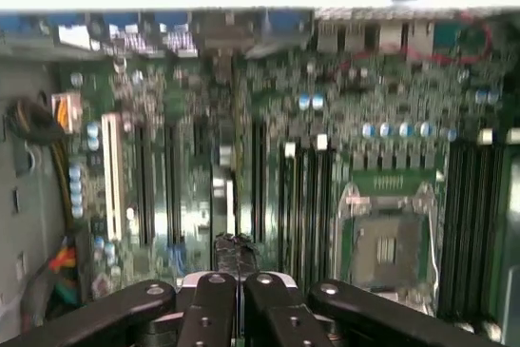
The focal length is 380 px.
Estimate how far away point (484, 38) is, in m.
0.255
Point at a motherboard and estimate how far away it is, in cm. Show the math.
Location: (347, 145)
Endpoints: (71, 164), (502, 168)
Span in the image = √((502 − 71)² + (168 − 164)²) = 431 px
Real span ≈ 31.1 cm
Depth = focal length × real span ÷ span in the image = 380 × 31.1 ÷ 431 = 27.4 cm
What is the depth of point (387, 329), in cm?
8.5
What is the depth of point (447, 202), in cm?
27.3
